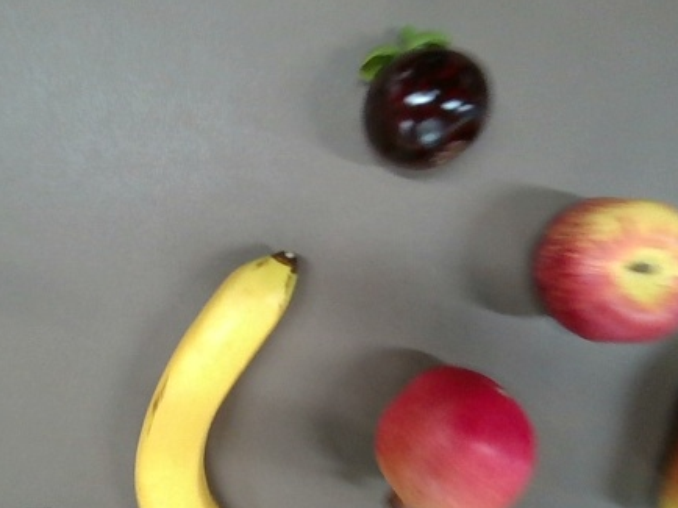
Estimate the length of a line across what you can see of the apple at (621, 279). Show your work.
Real size: about 6.7 cm
Endpoints: (621, 199), (621, 341)
Apparent size = 341 - 199 = 142 px
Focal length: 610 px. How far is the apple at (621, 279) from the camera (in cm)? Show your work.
Distance = focal length * real size / apparent size = 610 * 6.7 / 142 = 28.8 cm
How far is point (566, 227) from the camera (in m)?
0.296
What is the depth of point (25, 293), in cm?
34.5
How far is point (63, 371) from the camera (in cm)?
35.3
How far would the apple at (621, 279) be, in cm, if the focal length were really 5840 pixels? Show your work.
Distance = focal length * real size / apparent size = 5840 * 6.7 / 142 = 275.5 cm
